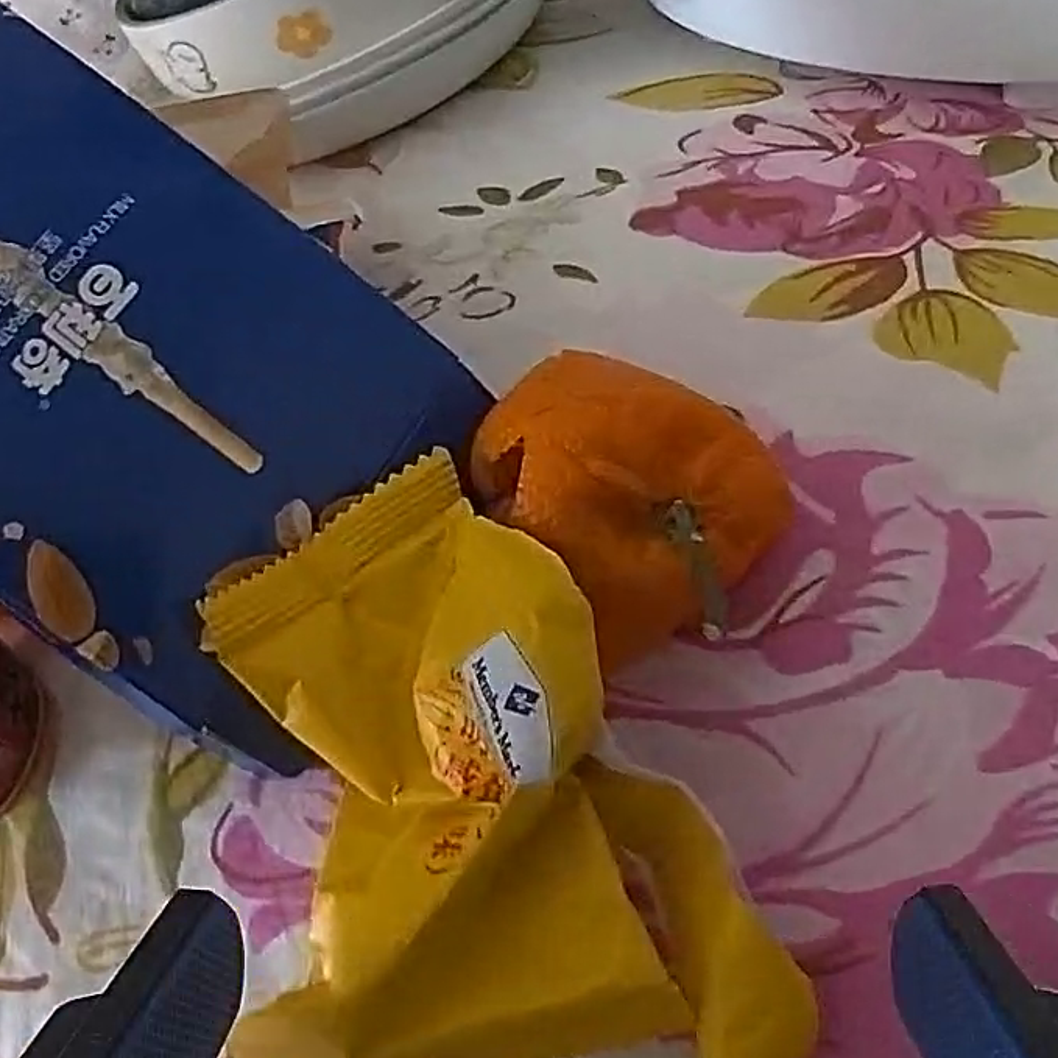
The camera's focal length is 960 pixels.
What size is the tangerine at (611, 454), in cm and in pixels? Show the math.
True span ~ 5.3 cm
Endpoints: (543, 360), (722, 608)
Span in the image = sqrt((722 - 543)**2 + (608 - 360)**2) = 306 px
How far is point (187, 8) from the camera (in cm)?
23.7
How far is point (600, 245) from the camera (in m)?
0.228
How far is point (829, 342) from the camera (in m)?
0.194
